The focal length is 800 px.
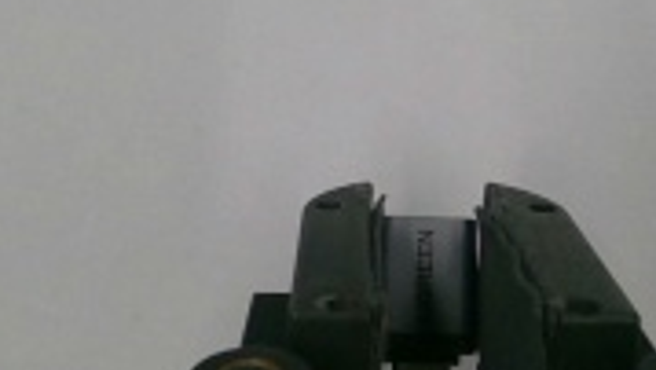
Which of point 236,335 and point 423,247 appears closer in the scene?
point 423,247

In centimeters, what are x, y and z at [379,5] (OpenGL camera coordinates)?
(1.0, 3.3, -14.8)

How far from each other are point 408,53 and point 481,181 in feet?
0.09

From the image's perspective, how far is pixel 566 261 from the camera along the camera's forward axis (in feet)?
0.26

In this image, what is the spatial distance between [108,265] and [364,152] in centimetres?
4.8

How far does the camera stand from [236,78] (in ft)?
0.47

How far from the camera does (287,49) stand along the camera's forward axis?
14.6 centimetres

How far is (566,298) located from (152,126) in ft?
0.30

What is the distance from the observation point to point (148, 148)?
5.58 inches

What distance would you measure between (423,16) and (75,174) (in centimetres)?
6.9

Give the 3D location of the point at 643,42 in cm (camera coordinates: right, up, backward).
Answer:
(5.7, 2.6, -14.2)

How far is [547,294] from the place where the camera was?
73 mm

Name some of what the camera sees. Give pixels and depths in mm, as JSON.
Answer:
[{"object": "small dark block", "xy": [434, 283], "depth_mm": 93}]

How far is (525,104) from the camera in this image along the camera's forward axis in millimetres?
139

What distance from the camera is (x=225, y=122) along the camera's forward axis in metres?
0.14

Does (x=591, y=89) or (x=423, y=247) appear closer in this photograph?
(x=423, y=247)

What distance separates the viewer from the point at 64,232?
0.452ft
